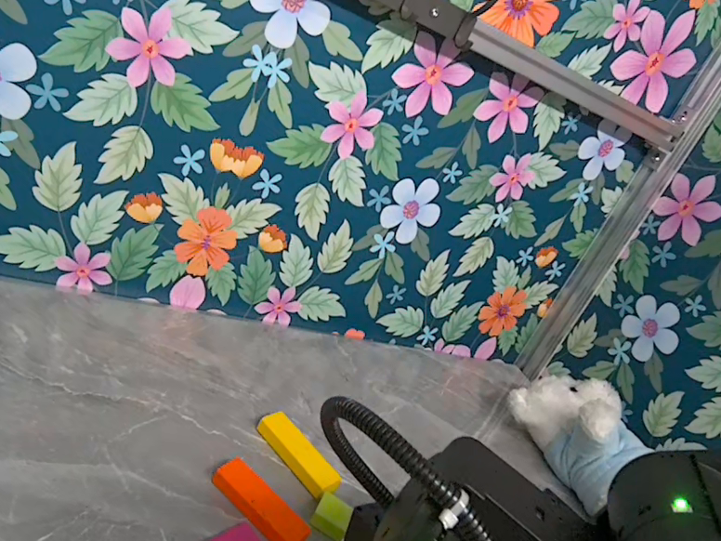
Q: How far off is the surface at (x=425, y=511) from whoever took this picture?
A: 27.7 cm.
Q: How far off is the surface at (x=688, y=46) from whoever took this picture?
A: 82.6 cm.
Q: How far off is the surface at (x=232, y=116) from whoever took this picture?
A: 65.8 cm.
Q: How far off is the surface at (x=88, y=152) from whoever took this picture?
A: 61.8 cm.
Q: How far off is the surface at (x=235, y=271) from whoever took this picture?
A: 74.9 cm.
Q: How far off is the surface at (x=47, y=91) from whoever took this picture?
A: 57.8 cm.
